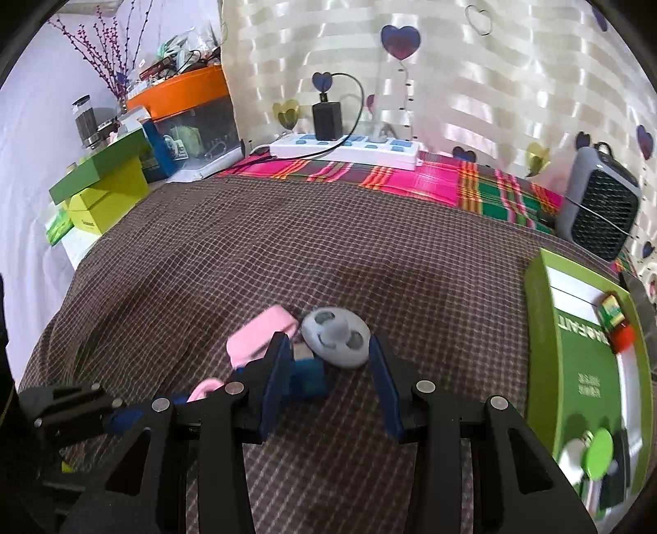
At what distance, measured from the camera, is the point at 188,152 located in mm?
425

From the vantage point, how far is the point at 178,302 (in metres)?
0.19

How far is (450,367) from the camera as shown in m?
0.14

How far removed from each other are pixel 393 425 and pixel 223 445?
5.1 cm

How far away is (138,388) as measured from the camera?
0.13 meters

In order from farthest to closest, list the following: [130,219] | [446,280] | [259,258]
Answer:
[130,219] → [259,258] → [446,280]

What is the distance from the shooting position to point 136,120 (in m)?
0.33

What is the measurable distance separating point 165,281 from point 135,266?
0.218 feet

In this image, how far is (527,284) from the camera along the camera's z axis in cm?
16.4

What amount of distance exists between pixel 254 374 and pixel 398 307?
0.12 meters

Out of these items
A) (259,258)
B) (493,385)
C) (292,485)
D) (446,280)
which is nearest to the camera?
(292,485)

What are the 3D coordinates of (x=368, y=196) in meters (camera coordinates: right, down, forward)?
(0.048, -0.091, 0.276)

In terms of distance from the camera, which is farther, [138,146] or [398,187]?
[138,146]

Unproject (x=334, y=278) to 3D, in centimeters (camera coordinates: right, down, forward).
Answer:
(0.5, 0.2, 19.6)

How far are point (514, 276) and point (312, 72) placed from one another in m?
0.47

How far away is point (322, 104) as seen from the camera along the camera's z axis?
13.16 inches

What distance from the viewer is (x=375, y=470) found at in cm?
10.1

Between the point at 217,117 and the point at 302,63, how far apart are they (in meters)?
0.20

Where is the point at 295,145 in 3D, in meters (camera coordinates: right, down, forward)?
(-0.053, -0.217, 0.379)

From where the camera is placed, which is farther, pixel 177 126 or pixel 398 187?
pixel 177 126

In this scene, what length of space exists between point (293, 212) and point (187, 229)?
133 mm

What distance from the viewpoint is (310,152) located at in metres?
0.38

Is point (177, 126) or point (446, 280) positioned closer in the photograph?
point (446, 280)
